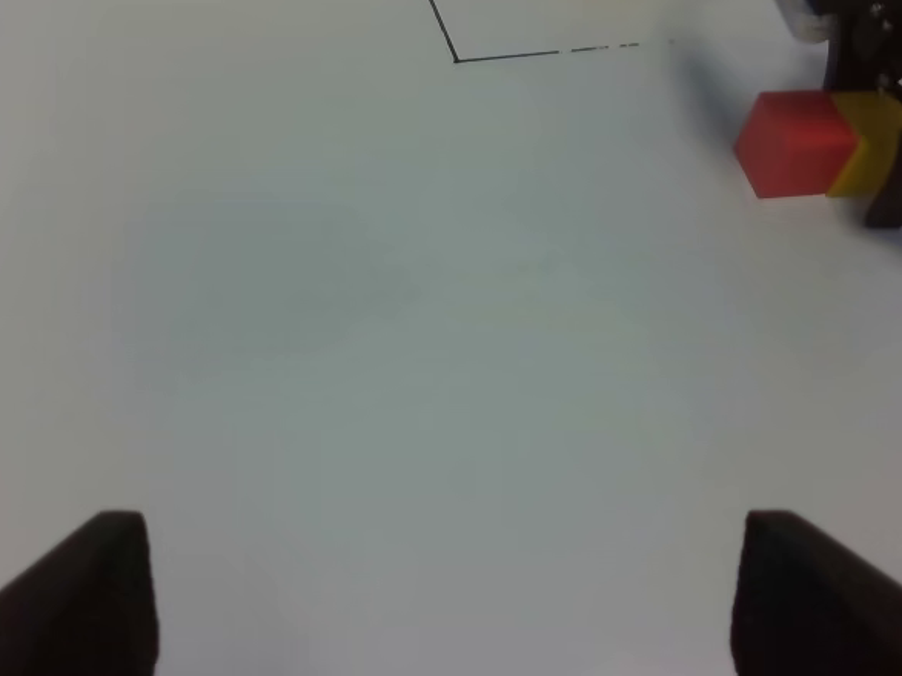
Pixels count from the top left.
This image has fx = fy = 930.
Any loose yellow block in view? yes
